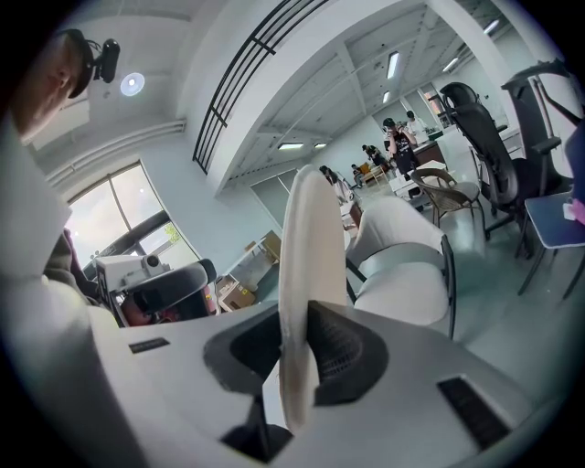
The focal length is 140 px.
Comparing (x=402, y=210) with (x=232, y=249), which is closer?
(x=402, y=210)

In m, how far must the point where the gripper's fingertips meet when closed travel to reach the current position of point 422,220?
0.688

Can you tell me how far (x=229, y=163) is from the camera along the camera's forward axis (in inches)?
95.60

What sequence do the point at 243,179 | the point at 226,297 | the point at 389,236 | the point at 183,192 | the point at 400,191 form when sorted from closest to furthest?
1. the point at 389,236
2. the point at 400,191
3. the point at 226,297
4. the point at 183,192
5. the point at 243,179

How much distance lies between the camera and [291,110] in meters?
2.312

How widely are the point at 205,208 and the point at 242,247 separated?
136.0 centimetres

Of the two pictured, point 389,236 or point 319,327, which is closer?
point 319,327

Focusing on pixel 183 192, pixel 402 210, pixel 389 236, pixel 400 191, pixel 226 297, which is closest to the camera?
pixel 402 210

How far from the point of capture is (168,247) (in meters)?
2.412

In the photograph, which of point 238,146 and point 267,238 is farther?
point 267,238

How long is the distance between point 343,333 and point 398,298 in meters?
0.649

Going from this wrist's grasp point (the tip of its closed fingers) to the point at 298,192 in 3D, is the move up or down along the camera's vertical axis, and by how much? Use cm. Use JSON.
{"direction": "up", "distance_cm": 8.6}

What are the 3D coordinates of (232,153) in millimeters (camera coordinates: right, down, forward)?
(-1214, -1497, 2261)

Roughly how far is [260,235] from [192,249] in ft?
5.979

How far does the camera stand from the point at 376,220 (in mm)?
705

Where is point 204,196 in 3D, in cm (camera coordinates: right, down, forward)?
(-236.6, -90.1, 308.3)

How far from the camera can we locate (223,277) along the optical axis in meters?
2.500

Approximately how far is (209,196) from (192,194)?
1.463ft

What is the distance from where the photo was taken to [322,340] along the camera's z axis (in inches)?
3.17

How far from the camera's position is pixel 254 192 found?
13.764 ft

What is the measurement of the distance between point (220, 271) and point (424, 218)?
3.454 meters

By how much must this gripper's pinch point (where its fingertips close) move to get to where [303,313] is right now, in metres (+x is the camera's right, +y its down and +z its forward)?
(0.012, 0.007, -0.013)

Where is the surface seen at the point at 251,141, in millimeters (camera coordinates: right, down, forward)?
(-999, -2021, 2655)

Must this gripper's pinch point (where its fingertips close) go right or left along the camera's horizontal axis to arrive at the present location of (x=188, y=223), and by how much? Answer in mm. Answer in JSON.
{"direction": "left", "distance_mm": 2480}

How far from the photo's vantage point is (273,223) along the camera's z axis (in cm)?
433.8

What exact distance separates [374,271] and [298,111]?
3410 mm

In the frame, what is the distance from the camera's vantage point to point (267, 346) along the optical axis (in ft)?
0.239
